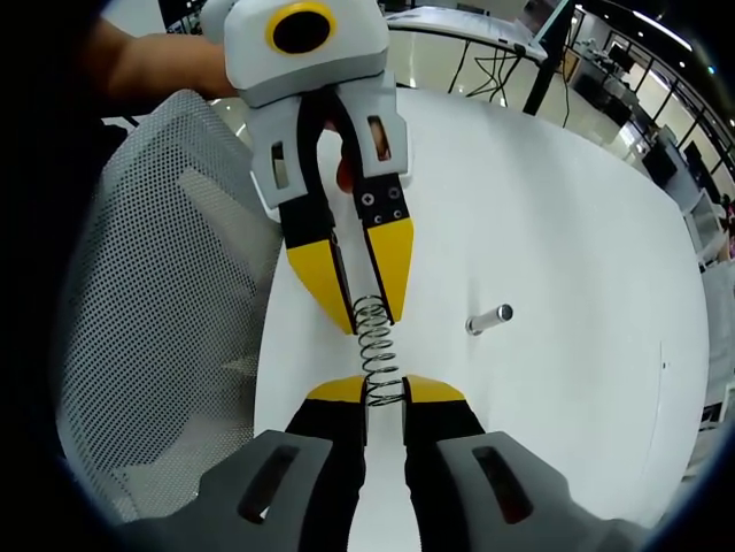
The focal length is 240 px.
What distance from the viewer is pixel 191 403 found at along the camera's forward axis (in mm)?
151

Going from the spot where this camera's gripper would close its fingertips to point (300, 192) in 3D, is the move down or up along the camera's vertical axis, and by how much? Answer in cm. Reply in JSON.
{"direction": "up", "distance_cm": 10.1}

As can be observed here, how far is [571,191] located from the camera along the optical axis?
0.866 ft

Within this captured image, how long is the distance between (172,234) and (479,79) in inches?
100.19

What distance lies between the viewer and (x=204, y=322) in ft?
0.606

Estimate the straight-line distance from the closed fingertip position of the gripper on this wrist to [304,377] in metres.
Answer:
0.087

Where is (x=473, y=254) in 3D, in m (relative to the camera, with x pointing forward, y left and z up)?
(0.222, -0.094, 0.017)

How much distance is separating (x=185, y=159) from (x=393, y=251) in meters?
0.189

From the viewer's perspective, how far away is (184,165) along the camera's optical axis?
141mm

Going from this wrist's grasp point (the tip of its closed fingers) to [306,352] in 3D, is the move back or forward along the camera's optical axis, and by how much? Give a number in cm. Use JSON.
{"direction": "forward", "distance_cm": 6.4}

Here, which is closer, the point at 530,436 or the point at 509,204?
the point at 530,436

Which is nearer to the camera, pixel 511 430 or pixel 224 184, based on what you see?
pixel 511 430

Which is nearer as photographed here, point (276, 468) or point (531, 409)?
point (276, 468)

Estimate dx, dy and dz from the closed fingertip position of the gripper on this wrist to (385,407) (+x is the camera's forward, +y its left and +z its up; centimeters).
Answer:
(4.6, -0.3, -4.5)

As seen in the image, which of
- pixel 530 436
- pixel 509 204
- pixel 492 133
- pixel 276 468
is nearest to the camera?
pixel 276 468

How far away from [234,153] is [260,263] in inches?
5.02

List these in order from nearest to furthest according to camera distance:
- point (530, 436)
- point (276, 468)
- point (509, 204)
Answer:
1. point (276, 468)
2. point (530, 436)
3. point (509, 204)

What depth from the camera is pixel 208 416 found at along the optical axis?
161 millimetres

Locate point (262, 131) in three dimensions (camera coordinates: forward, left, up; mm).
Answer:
(100, 59, 72)

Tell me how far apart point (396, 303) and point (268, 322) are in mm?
136

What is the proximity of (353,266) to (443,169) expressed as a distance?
0.530ft

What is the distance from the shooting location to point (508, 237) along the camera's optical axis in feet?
0.755

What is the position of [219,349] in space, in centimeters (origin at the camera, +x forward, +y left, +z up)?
(19.9, 15.6, -7.7)

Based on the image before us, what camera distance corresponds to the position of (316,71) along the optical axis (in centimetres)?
8.0

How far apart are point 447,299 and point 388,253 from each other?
0.110 meters

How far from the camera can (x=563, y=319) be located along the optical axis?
19.5 cm

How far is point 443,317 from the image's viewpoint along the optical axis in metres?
0.200
